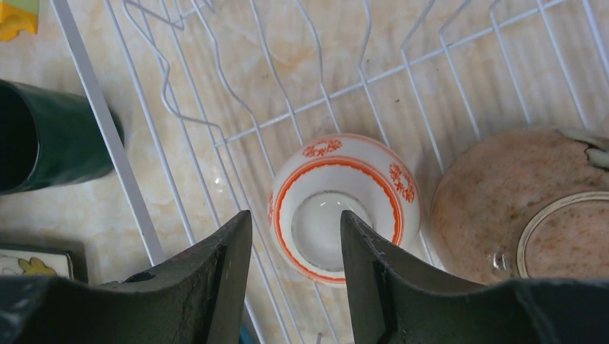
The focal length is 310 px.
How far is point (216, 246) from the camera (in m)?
0.096
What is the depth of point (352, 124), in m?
0.256
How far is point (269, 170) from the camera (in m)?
0.276
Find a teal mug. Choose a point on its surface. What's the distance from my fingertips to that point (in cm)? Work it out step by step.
Where the fingertips would meet: pixel (296, 217), depth ≈ 14.9 cm
Teal mug: pixel (54, 152), depth ≈ 23.4 cm
Forward = object depth - fingertip depth = 23.4 - 14.9 = 8.5 cm
Right of the fingertips ≈ -18.7 cm
Down from the fingertips ≈ -3.7 cm
Distance = sqrt(forward^2 + right^2 + down^2) = sqrt(8.5^2 + (-18.7)^2 + (-3.7)^2) = 20.9 cm
